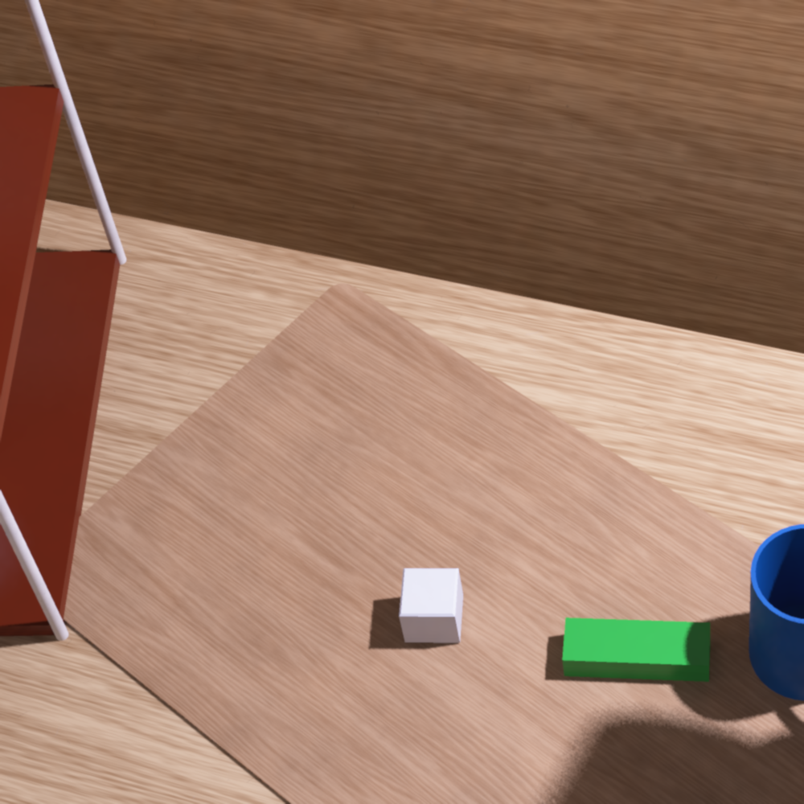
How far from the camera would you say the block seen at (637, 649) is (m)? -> 1.43
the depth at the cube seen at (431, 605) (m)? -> 1.45
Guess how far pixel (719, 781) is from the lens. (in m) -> 1.39
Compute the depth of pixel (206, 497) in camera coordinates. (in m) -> 1.57
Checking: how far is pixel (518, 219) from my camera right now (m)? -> 1.85
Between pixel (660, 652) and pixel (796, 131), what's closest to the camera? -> pixel (660, 652)
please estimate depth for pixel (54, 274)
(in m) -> 1.70
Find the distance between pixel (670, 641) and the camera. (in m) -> 1.43
